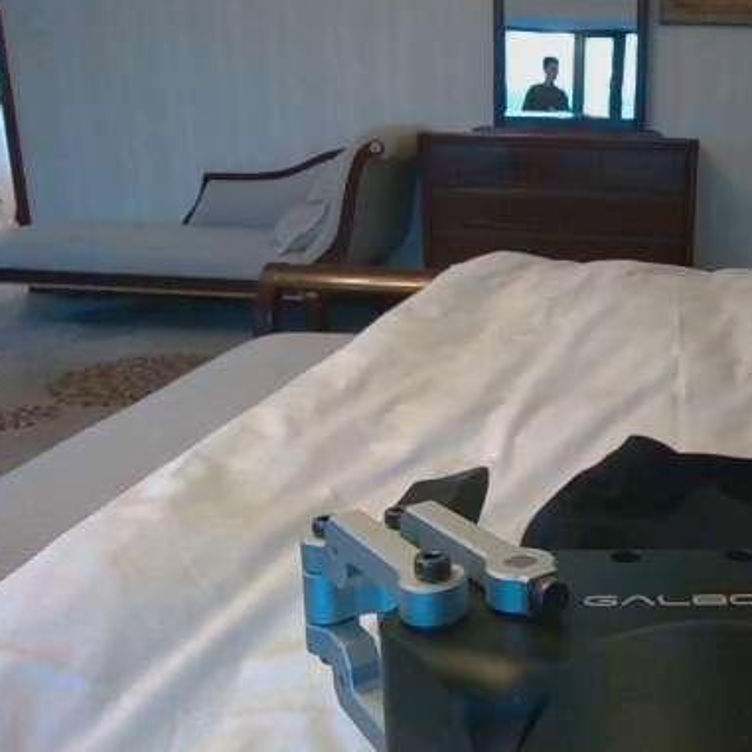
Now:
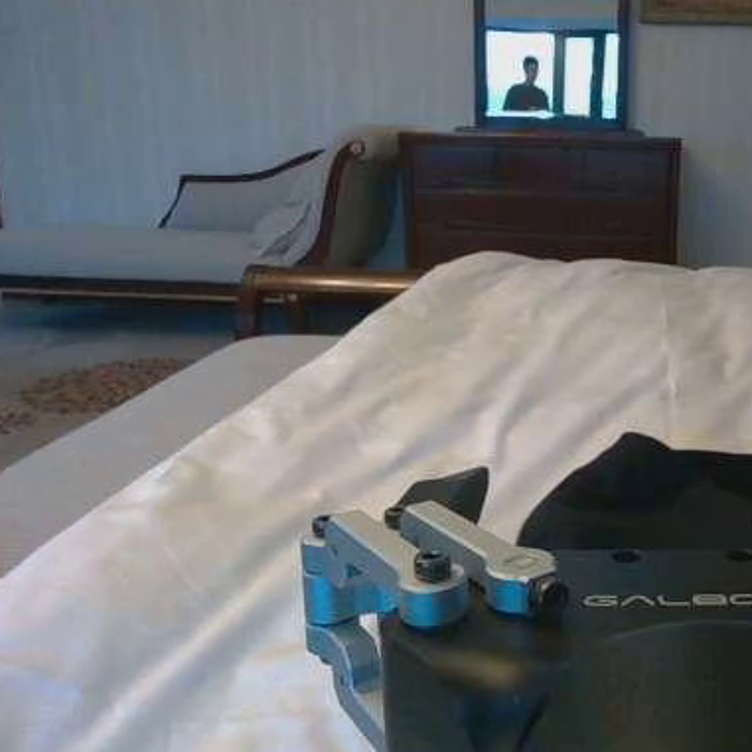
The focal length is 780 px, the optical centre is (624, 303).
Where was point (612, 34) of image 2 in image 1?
[632, 35]
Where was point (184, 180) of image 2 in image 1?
[207, 178]
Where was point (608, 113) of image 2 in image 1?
[627, 113]
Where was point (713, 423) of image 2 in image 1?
[721, 426]
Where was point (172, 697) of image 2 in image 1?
[178, 691]
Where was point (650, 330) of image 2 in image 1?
[662, 333]
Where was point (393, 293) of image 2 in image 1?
[409, 292]
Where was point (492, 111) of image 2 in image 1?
[511, 111]
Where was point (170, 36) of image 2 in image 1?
[195, 36]
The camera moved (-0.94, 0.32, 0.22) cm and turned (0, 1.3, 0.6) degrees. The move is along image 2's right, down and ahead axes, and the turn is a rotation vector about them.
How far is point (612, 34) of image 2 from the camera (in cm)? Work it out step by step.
Same point in image 1: (632, 35)
Lens distortion: small
Without the rotation = (632, 35) rotated by (0, -1.3, -0.6) degrees = (611, 35)
Disparity in x = 611 - 612 = -1 px, too small to triangulate
Depth by eye: about 347.0 cm
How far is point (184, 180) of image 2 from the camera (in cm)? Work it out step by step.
Same point in image 1: (207, 178)
Lens distortion: small
Without the rotation = (207, 178) rotated by (0, -1.3, -0.6) degrees = (183, 181)
Disparity in x = 183 - 184 = -1 px, too small to triangulate
Depth by eye: about 361.6 cm
